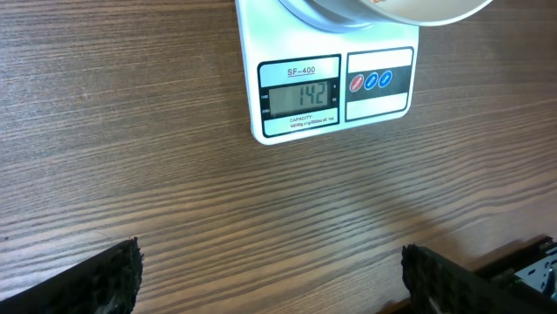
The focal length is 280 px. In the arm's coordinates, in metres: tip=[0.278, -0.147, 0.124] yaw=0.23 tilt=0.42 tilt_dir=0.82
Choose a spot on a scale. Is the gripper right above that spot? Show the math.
Scale: at (329, 64)
Going straight down, the gripper lands at: (215, 162)
Error right in the picture ≈ 0.084 m
Error up in the picture ≈ 0.075 m
Picture right, in the arm's axes = (cos(yaw), sin(yaw)) = (cos(0.23), sin(0.23)) = (0.974, 0.228)
Picture up, in the arm's axes = (-sin(yaw), cos(yaw)) = (-0.228, 0.974)
Move = error right · picture right + error up · picture up = 0.084 · (0.974, 0.228) + 0.075 · (-0.228, 0.974) = (0.065, 0.092) m
Target = tip + move = (0.278, -0.147) + (0.065, 0.092) = (0.343, -0.055) m
Distance to move = √(0.065² + 0.092²) = 0.113 m
Lined up (within 0.02 m)? 0.113 ≥ 0.02, so no
